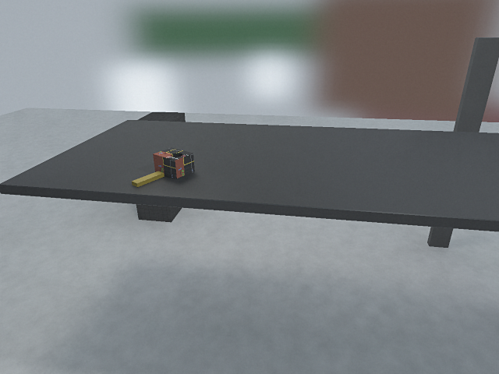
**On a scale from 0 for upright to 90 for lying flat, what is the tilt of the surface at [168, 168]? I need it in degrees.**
roughly 0°

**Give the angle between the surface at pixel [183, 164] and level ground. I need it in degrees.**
roughly 90°

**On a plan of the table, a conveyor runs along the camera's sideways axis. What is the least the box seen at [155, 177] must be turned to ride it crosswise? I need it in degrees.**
roughly 38°

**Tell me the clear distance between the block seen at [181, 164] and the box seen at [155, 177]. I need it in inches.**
roughly 0.3 inches

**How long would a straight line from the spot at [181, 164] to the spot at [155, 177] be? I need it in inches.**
roughly 3.2 inches

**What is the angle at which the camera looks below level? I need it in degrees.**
roughly 24°

